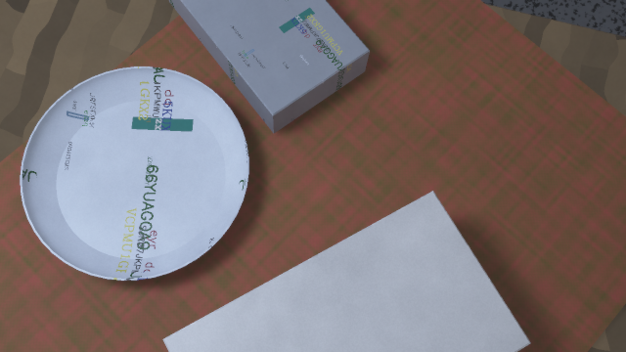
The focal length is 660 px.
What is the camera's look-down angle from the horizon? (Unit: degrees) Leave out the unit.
71
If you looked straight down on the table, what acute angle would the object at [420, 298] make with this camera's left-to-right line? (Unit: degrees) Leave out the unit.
29
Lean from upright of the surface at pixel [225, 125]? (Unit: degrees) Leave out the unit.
47
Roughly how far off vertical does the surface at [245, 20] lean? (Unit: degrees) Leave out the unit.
90
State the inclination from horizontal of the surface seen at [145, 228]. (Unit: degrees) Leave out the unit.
0
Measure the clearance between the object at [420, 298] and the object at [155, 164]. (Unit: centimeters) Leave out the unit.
3.5
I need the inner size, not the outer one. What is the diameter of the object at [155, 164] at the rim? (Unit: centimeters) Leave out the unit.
12.8
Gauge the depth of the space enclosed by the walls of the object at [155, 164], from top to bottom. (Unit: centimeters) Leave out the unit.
1.6
